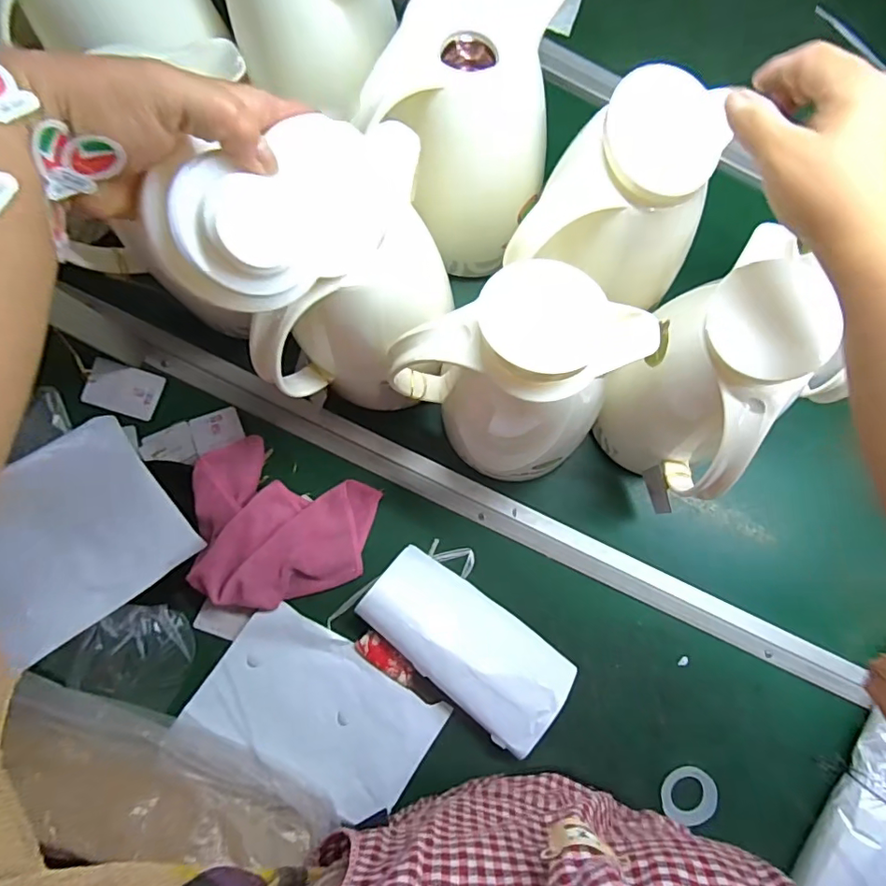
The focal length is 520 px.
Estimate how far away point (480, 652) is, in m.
0.519
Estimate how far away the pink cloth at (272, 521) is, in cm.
52.9
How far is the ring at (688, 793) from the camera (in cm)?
56.1
